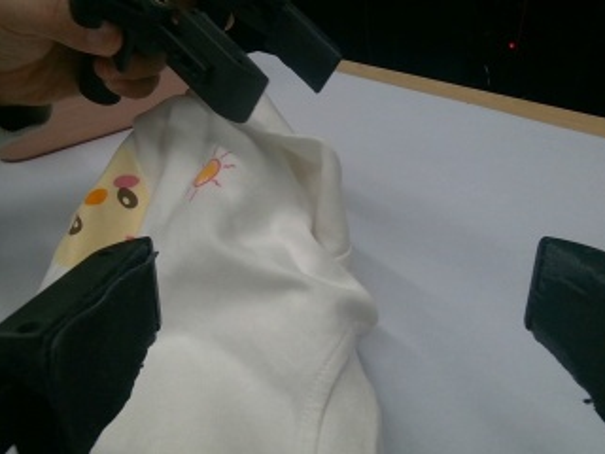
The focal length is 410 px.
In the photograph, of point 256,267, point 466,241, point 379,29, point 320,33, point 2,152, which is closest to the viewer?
point 256,267

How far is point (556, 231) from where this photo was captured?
0.834ft

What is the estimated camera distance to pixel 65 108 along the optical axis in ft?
1.355

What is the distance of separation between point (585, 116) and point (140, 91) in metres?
0.454

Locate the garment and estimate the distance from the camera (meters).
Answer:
(239,248), 0.167 meters

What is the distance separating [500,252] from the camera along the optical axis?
24.4cm

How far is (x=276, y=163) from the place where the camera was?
7.52 inches

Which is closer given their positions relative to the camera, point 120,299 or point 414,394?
point 120,299

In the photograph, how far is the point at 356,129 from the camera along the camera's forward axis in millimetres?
404

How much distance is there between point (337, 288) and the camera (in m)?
0.157

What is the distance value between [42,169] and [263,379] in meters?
0.362

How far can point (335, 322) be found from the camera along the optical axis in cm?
15.3

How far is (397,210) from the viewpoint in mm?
285

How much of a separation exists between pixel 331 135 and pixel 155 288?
33.3cm

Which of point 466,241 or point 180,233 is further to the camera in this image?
point 466,241

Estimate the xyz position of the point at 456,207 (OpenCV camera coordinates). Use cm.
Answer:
(10.7, -1.4, 28.3)

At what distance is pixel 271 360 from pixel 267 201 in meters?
0.068

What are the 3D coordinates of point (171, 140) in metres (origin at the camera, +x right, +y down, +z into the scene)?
(-0.069, -0.045, 0.215)
